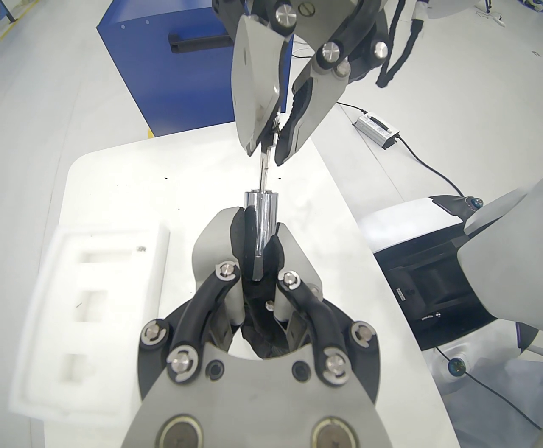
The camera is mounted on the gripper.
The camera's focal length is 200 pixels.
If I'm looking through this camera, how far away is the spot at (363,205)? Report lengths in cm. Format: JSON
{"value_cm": 111.9}
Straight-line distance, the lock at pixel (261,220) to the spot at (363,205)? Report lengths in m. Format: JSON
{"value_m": 1.167}
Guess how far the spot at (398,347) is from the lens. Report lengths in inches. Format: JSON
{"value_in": 12.0}
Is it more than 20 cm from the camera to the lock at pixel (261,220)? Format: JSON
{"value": false}
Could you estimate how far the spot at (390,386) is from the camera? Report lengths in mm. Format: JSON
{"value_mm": 283}
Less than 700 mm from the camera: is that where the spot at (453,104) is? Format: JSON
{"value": false}
